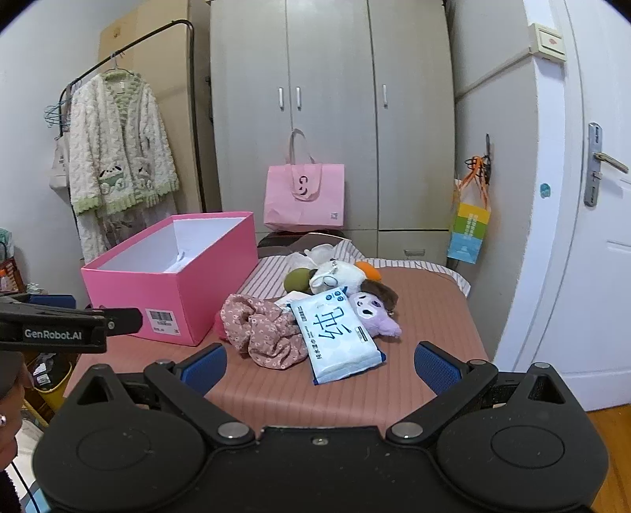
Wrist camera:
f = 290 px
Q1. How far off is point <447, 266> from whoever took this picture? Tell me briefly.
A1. About 133.8 cm.

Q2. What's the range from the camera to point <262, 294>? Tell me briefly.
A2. It's 49.1 cm away.

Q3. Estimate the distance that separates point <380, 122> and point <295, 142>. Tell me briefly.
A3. About 36.2 cm.

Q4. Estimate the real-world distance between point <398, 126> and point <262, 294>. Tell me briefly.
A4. ~97.1 cm

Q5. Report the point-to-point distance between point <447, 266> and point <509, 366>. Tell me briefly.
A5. Straight line: 66.8 cm.

